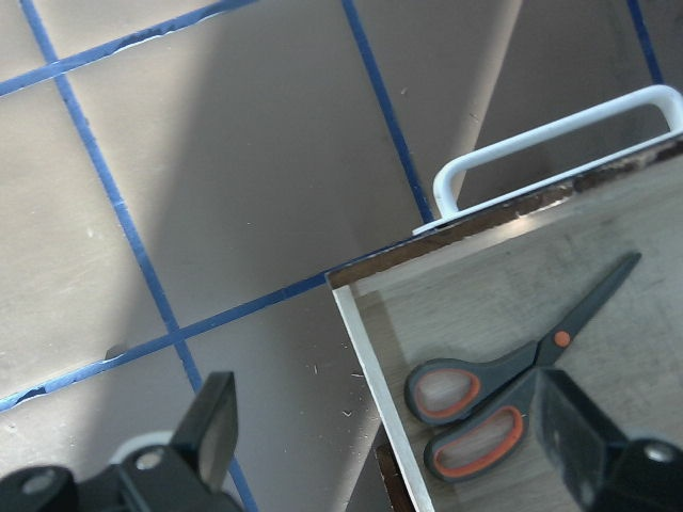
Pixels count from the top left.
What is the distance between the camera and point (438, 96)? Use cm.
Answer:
42.9 centimeters.
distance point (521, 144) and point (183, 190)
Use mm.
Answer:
264 millimeters.
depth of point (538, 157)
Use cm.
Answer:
44.4 centimeters.
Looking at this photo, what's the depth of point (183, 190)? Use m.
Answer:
0.411 meters.
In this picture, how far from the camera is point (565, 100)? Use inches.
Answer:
17.4 inches.
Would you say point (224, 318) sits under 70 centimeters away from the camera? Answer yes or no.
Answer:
Yes.
